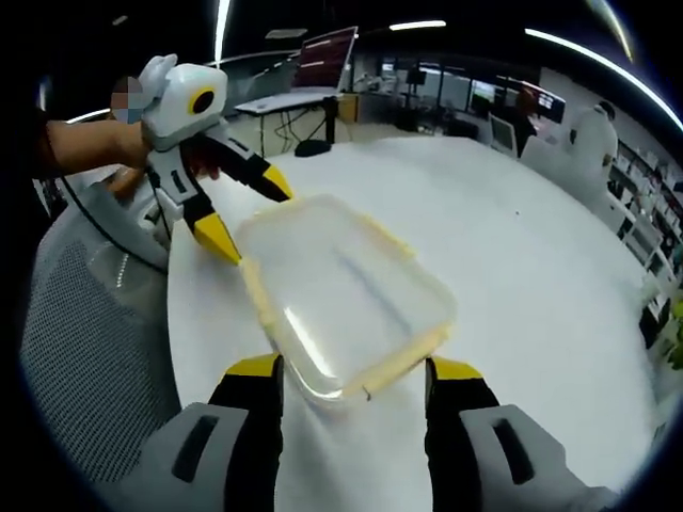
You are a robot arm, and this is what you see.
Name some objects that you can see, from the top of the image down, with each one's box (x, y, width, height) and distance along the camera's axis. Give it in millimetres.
1. computer monitor: [407, 68, 20, 17]; 3424 mm
2. white chair: [489, 114, 29, 45]; 1633 mm
3. black computer mouse: [295, 140, 37, 18]; 512 mm

